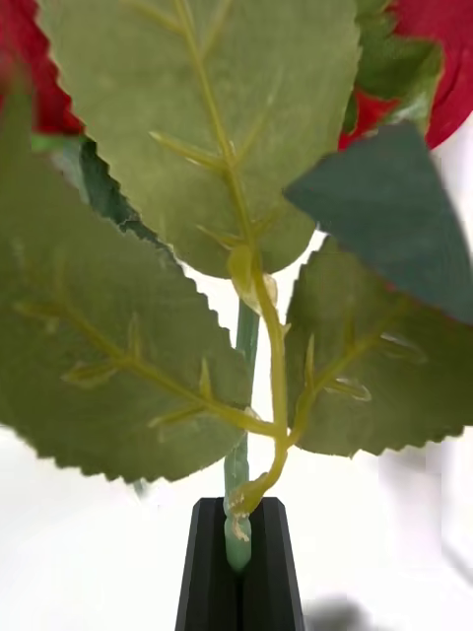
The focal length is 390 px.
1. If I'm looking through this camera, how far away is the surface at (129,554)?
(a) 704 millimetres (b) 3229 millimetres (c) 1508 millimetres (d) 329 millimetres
d
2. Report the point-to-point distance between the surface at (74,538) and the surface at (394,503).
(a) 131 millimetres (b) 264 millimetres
b
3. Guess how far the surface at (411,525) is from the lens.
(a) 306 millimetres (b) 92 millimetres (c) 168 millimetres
a
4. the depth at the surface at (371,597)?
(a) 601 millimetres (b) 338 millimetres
b
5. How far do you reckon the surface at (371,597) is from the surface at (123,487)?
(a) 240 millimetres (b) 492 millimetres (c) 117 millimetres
a
